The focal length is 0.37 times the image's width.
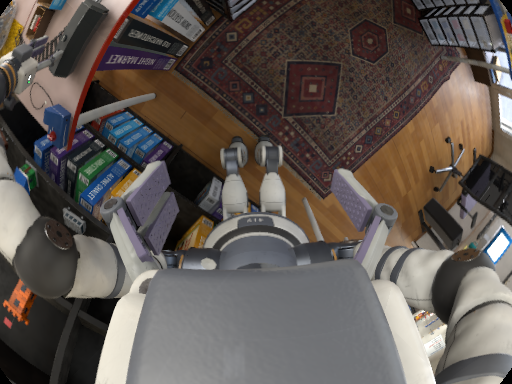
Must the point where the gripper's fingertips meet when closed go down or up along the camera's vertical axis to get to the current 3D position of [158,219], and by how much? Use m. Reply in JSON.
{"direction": "down", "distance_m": 0.024}

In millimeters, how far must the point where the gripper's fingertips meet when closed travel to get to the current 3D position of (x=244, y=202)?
601

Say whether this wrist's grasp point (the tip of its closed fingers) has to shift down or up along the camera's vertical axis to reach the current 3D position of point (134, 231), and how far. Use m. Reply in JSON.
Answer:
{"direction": "down", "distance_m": 0.022}

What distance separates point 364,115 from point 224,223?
116.5 cm

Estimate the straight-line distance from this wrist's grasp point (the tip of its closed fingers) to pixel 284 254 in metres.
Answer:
0.251

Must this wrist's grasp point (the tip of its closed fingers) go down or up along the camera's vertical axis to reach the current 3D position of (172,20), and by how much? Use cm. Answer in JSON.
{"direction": "up", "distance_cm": 65.1}

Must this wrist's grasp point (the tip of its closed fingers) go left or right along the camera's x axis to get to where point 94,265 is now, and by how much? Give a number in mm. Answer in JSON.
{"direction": "left", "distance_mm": 181}

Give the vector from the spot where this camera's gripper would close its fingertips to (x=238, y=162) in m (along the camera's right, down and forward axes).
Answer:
(-0.071, -0.117, 0.644)

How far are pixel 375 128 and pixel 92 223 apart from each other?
163.8 cm

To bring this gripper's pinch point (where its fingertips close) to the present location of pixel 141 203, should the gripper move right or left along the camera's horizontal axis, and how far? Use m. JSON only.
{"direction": "left", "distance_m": 0.060}

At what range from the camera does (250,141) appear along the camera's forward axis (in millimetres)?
1159

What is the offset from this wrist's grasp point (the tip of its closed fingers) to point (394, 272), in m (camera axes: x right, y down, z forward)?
(0.194, 0.118, 0.059)

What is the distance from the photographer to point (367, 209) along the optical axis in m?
0.090

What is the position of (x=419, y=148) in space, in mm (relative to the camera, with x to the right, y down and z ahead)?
(1461, -389, 1191)

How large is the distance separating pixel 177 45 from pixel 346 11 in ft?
3.339

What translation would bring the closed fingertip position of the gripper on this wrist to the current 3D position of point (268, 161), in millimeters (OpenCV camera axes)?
(55, -120, 639)

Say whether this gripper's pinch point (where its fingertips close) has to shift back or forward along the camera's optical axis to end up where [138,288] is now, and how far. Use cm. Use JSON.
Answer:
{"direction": "back", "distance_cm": 9.2}

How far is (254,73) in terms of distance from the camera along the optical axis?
0.920 m

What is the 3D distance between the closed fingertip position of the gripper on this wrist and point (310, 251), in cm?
27.2

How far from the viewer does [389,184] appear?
1389mm
